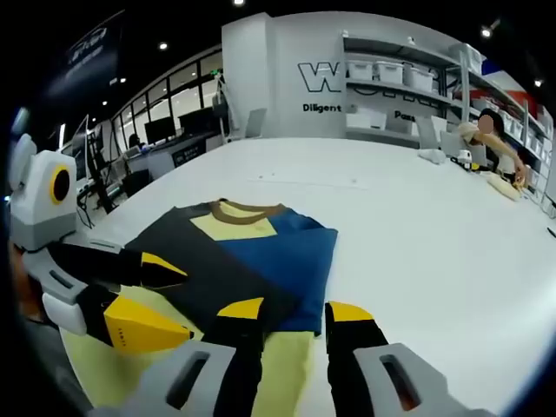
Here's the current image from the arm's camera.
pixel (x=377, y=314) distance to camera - 5.9 inches
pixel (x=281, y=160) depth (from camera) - 22.7 inches
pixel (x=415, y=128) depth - 59.7 inches
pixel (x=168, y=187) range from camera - 19.3 inches
